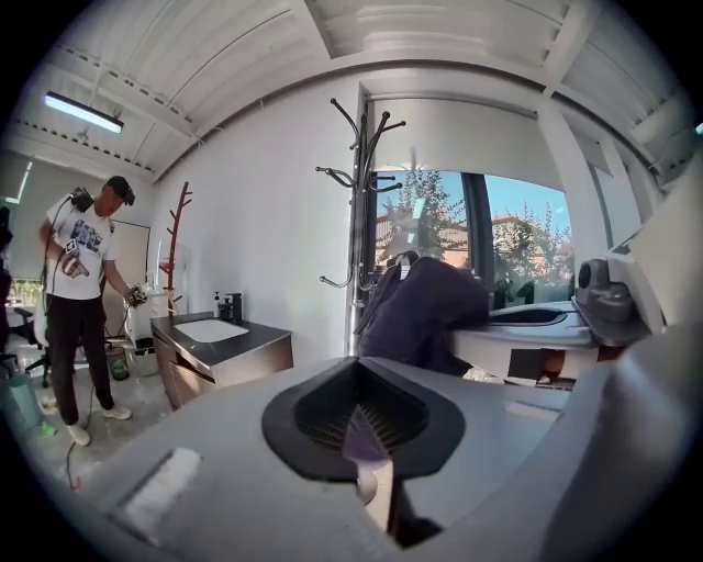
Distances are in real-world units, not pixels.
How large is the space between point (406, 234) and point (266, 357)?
0.991 m

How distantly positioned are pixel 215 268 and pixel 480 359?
4.581 feet

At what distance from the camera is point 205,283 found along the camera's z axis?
1.010 meters

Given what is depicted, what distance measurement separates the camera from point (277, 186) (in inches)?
35.07

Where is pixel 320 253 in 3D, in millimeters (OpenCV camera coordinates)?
(-163, -127, 801)

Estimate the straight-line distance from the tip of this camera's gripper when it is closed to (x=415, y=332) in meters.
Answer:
0.041

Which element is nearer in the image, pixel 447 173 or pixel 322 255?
pixel 322 255

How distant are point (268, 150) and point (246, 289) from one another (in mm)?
984

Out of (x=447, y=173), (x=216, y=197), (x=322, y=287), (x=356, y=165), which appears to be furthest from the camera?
(x=216, y=197)

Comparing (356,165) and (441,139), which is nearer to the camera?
(356,165)

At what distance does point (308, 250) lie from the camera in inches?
32.15

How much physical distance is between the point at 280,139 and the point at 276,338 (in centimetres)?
130.0

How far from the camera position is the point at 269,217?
886mm

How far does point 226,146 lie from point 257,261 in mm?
1330

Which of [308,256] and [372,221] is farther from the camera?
[372,221]

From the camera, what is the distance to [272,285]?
855 mm

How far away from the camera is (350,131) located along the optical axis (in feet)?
2.643

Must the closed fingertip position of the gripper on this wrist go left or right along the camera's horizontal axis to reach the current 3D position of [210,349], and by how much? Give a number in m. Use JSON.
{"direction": "left", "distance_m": 0.540}

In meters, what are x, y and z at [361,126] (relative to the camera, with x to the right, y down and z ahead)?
(0.033, -0.586, 0.505)

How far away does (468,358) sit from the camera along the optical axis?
9.7cm

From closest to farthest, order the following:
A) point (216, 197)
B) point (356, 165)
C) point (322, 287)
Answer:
point (356, 165), point (322, 287), point (216, 197)

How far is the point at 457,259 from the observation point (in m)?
0.896

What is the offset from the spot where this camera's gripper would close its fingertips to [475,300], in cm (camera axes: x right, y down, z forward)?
(8.5, -3.7, 0.0)

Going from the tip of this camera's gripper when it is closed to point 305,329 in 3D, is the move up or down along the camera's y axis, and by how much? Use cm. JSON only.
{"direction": "down", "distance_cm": 20.7}

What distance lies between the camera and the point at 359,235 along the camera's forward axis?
0.481m

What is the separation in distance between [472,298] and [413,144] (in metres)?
1.207

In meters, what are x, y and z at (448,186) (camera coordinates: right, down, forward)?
(0.625, -0.608, 0.916)
